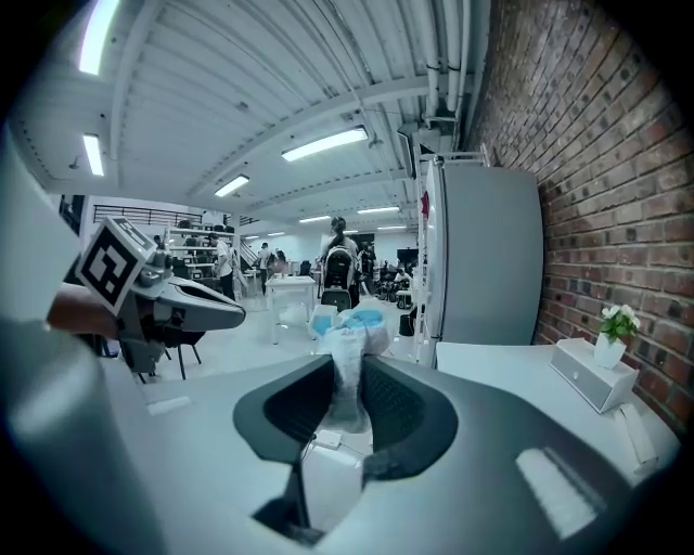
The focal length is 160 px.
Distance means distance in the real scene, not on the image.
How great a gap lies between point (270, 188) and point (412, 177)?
319.0 cm

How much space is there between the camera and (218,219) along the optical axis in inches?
153.67

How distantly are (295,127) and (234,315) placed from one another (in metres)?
2.323

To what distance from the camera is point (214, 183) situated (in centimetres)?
263.8

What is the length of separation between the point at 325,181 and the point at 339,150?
1.198 metres

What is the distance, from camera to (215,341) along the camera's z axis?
172.5 centimetres

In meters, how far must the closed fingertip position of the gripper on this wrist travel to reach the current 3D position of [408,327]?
2.258

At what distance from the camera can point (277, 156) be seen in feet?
7.620

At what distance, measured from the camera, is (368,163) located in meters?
2.720

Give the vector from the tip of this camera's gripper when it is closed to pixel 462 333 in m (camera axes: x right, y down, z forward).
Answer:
(0.538, 0.222, 0.547)

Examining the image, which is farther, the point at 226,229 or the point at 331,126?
the point at 226,229

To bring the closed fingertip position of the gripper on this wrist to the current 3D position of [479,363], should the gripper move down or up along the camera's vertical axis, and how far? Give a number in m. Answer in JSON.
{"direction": "down", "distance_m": 0.214}

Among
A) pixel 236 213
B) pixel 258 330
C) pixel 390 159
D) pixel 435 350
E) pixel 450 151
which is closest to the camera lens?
pixel 435 350

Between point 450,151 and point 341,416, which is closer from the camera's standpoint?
point 341,416

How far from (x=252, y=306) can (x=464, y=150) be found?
470.2 cm

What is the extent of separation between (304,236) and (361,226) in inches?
64.61

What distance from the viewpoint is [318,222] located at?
4.023m

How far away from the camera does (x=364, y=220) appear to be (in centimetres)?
450.7

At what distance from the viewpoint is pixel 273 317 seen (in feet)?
6.108

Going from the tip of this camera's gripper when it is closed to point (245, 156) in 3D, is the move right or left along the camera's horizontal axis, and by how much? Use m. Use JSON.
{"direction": "left", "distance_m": 1.582}

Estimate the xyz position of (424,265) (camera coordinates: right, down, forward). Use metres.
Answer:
(0.577, -0.074, 1.184)

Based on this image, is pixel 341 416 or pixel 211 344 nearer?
pixel 341 416

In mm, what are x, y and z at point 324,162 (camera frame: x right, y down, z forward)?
(-448, -2085, 2663)

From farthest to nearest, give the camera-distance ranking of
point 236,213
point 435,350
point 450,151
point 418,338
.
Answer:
1. point 236,213
2. point 450,151
3. point 418,338
4. point 435,350

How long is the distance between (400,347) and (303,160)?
3357mm

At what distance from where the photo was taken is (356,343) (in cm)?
10.2

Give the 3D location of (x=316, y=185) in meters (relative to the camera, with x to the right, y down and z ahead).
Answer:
(-0.788, -2.130, 3.603)
